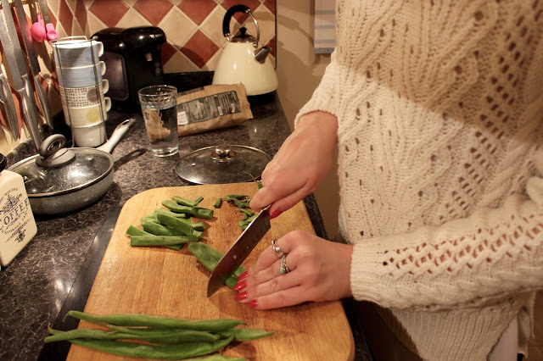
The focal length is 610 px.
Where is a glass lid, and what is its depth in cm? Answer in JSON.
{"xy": [63, 170], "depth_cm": 114.5}
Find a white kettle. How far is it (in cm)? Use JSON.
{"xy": [245, 58], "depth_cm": 167.2}
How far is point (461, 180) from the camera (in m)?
0.858
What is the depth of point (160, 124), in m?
1.429
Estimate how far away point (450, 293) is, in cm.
84.4
